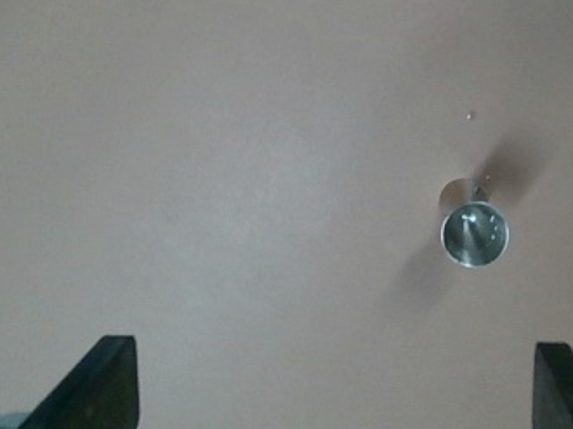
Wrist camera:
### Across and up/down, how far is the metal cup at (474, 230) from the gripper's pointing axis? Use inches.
Right by 3.1 in, then down by 1.8 in

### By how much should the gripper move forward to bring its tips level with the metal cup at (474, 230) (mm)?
320 mm

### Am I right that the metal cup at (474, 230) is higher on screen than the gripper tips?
Yes

